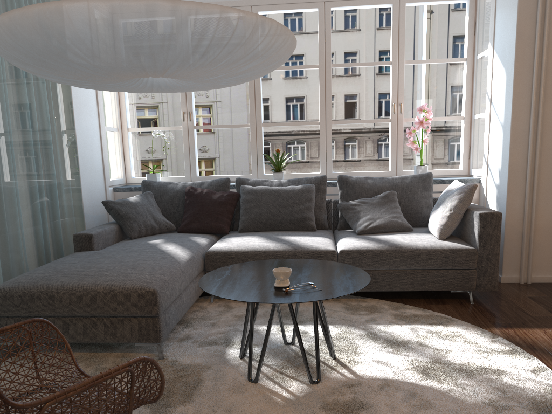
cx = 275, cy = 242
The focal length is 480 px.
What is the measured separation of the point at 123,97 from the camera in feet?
15.7

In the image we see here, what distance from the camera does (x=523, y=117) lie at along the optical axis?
3623 mm

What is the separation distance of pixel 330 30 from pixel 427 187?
1.77m

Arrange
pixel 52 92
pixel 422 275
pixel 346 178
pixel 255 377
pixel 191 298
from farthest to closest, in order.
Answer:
pixel 346 178 → pixel 52 92 → pixel 422 275 → pixel 191 298 → pixel 255 377

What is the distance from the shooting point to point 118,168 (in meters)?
21.1

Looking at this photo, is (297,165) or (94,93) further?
(297,165)

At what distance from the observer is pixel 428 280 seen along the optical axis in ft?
10.9

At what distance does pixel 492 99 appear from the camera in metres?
4.02

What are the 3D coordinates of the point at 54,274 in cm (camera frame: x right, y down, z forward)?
(-128, 18, 275)

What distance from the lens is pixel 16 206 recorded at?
3.16 m

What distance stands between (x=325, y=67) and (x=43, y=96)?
251 centimetres

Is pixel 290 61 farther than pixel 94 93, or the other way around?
pixel 290 61

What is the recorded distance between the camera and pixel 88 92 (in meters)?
4.16

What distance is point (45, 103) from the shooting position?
11.5 ft

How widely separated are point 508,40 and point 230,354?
3160 millimetres

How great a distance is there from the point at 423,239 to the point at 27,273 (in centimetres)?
265

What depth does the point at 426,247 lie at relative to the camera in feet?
10.9

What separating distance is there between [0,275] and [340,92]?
2252 inches

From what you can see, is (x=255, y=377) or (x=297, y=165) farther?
(x=297, y=165)

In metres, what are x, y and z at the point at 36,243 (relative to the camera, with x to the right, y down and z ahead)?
(-1.69, 0.01, 3.38)

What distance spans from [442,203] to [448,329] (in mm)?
1120

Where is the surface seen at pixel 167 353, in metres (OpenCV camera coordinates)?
(-0.60, 0.61, 2.64)

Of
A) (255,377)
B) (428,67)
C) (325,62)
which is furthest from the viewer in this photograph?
(428,67)
